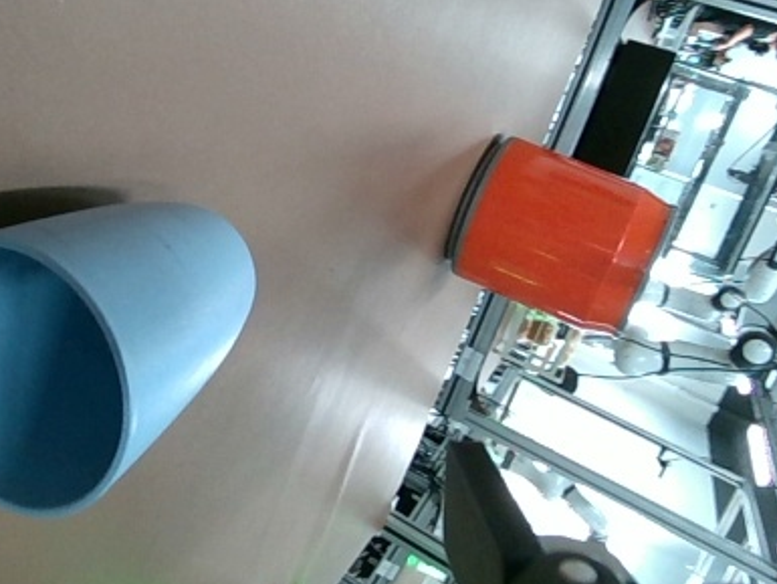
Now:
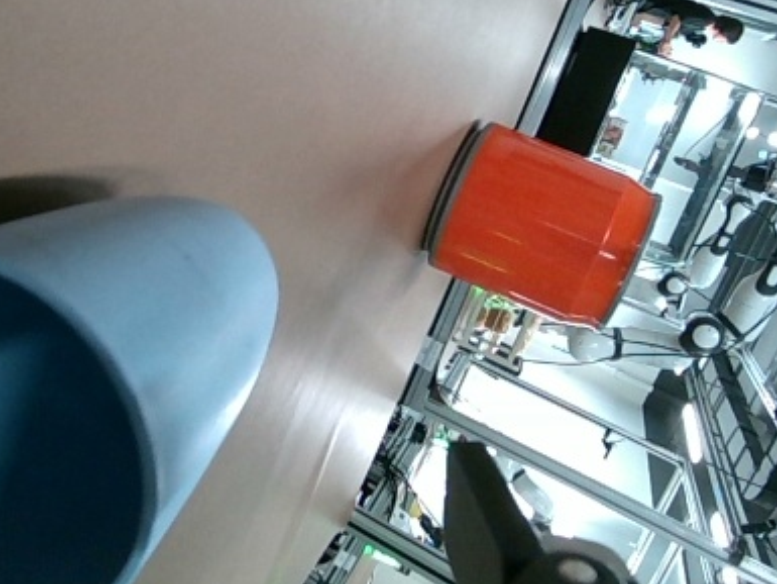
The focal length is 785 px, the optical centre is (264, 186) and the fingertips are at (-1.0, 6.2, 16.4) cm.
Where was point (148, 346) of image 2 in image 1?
[131, 314]
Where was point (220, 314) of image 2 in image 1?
[193, 292]
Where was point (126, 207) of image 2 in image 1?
[127, 209]
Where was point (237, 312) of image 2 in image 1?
[209, 291]
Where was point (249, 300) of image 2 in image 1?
[222, 283]
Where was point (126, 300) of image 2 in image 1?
[117, 277]
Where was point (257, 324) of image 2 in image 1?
[230, 303]
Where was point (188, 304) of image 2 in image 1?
[166, 282]
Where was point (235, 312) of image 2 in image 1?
[207, 291]
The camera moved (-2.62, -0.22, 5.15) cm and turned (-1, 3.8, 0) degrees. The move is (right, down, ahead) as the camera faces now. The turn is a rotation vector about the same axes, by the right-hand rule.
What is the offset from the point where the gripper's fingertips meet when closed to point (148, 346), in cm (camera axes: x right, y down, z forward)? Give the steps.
Match in image 1: (131, 314)
Lens distortion: small
With the camera's turn undone = (131, 314) rotated by (1, -3.8, 0) degrees = (77, 302)
Disparity in x = 77 − 148 = -71 px
Pixels from centre = 77 − 264 = -187 px
Depth = (focal length × move right − pixels from centre × move ahead) / disparity = (785 × (-2.62) − (-187) × 5.15) / (-71) = (-2056.7 − (-963.05)) / (-71) = -1093.65 / (-71) = 15.4 cm
Right of the camera = (x − centre x) × depth / focal length = (148 − 264) × 15.4 / 785 = -2.3 cm
Down from the camera = (y − centre y) × depth / focal length = (346 − 186) × 15.4 / 785 = 3.1 cm
Offset = (right, down, depth) − fingertips = (-2.3, 3.1, 15.4) − (-1.0, 6.2, 16.4) = (-1.3, -3.1, -1.0) cm
Would the fingertips close on that exact spot? no
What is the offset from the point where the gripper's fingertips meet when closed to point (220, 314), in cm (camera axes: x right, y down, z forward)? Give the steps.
Match in image 1: (193, 292)
Lens distortion: small
With the camera's turn undone = (193, 292) rotated by (1, -3.8, 0) degrees = (140, 279)
Disparity in x = 140 − 220 = -80 px
Pixels from centre = 140 − 264 = -124 px
Depth = (focal length × move right − pixels from centre × move ahead) / disparity = (785 × (-2.62) − (-124) × 5.15) / (-80) = (-2056.7 − (-638.6)) / (-80) = -1418.1 / (-80) = 17.7 cm
Right of the camera = (x − centre x) × depth / focal length = (220 − 264) × 17.7 / 785 = -1.0 cm
Down from the camera = (y − centre y) × depth / focal length = (314 − 186) × 17.7 / 785 = 2.9 cm
Offset = (right, down, depth) − fingertips = (-1.0, 2.9, 17.7) − (-1.0, 6.2, 16.4) = (0.0, -3.3, 1.3) cm
Would the fingertips close on that exact spot? no
